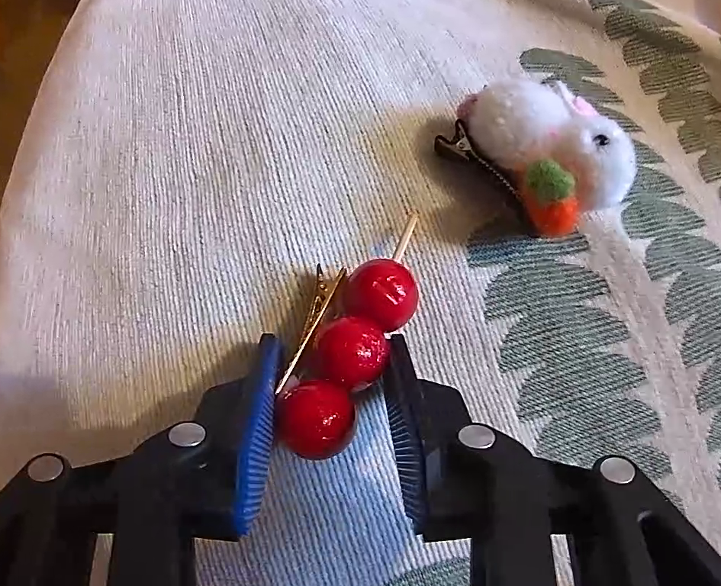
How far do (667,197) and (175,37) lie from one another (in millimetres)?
226

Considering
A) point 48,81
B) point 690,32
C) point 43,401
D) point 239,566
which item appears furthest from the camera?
point 48,81

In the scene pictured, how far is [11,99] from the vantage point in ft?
2.44

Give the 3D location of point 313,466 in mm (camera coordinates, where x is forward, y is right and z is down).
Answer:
(118, -11, 46)

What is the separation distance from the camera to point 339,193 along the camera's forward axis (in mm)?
146

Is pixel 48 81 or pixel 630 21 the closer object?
pixel 630 21

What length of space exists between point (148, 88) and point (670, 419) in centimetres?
23.7

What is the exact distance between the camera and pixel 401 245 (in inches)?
5.50

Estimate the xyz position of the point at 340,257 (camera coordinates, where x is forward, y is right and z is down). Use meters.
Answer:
(0.139, -0.006, -0.010)

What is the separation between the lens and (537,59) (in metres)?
0.18

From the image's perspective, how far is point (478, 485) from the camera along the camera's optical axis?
0.242 ft

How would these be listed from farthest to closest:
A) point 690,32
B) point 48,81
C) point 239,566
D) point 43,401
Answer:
1. point 48,81
2. point 690,32
3. point 43,401
4. point 239,566

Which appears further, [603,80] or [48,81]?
[48,81]

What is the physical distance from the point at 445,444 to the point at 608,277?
3.81 inches

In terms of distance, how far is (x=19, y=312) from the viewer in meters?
0.15

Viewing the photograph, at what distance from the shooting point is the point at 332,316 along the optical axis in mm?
130

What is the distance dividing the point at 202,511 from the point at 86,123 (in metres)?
0.18

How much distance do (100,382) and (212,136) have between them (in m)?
0.09

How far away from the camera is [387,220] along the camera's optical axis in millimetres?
143

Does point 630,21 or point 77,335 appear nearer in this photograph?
point 77,335

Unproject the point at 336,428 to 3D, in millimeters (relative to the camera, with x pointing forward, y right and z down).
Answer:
(103, -5, 30)

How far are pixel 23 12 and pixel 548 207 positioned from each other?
1.38 meters

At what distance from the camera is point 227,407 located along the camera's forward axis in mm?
88
